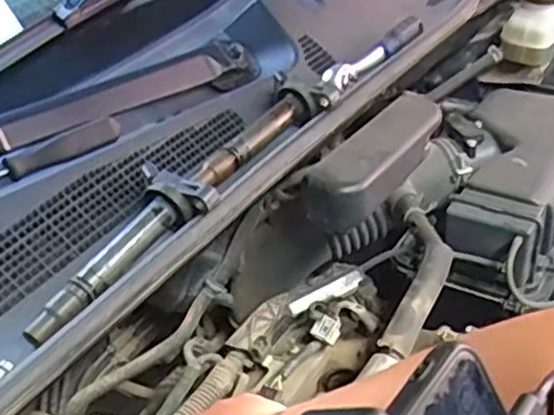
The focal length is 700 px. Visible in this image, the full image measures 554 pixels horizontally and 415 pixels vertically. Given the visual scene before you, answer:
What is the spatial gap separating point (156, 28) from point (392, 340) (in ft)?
1.41

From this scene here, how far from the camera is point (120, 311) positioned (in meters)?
0.47

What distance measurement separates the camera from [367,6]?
976 mm

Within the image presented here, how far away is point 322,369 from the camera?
731 millimetres

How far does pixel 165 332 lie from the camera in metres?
1.04

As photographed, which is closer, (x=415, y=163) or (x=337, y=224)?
(x=337, y=224)

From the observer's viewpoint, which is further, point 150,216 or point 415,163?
point 415,163

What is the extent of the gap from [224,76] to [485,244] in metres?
0.34

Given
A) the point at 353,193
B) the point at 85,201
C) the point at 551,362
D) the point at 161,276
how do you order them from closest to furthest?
the point at 551,362 → the point at 161,276 → the point at 85,201 → the point at 353,193

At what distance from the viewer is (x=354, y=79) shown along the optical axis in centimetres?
71.4

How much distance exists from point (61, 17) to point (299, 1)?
0.888ft

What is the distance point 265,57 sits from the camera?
0.76 meters

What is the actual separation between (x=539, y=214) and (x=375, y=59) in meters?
0.25

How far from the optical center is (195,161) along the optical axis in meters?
0.62

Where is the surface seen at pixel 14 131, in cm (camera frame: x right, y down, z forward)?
(-21.0, -6.0, 57.3)

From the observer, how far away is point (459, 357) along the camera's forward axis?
0.17m

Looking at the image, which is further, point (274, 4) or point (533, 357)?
point (274, 4)

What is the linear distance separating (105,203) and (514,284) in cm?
46.8

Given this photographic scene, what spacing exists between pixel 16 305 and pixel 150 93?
0.870 ft

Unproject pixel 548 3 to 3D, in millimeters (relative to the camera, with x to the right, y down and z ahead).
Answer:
(408, -306, 1054)

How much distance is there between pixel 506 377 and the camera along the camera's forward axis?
1.090ft

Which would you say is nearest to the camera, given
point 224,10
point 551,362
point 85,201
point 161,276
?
point 551,362

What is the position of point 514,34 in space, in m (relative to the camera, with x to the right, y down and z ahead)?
(0.349, -0.253, 1.031)
